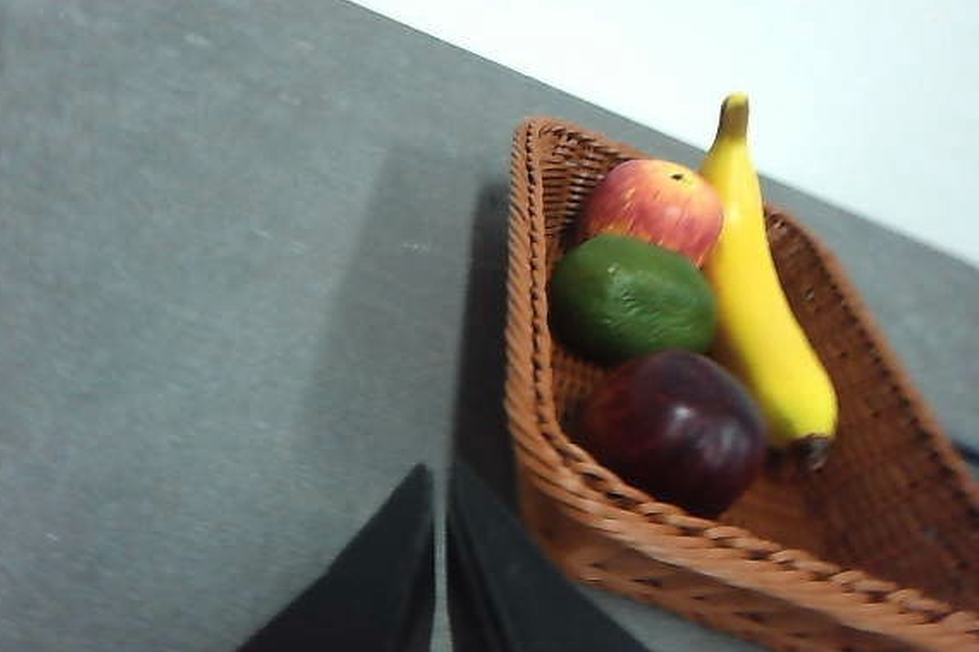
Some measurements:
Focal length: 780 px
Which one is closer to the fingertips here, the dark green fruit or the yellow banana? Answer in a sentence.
Of the dark green fruit and the yellow banana, the one the claw is nearest to is the dark green fruit.
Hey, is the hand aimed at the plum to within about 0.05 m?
No.
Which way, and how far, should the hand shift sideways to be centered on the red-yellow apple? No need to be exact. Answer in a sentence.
The lateral offset of the red-yellow apple from the gripper fingertips is 0.10 m to the right.
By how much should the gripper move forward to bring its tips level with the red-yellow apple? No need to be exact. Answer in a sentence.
Counting only the direction the gripper points, the red-yellow apple is ahead of the jaw tips by 0.27 m.
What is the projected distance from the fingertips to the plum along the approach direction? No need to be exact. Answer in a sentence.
To be level with the plum, the gripper must still advance 0.13 m.
